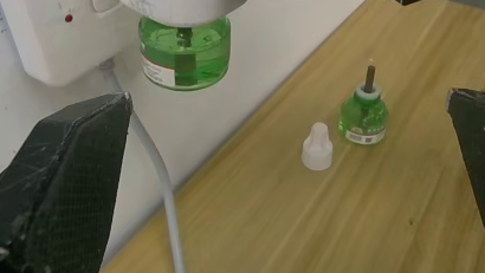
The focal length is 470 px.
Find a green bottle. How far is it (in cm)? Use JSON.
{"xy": [185, 50], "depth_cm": 19.5}
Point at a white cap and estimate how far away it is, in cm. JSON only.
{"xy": [316, 147], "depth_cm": 38.0}
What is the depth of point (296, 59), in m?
0.502
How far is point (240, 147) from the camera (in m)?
0.415
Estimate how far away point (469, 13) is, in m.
0.600
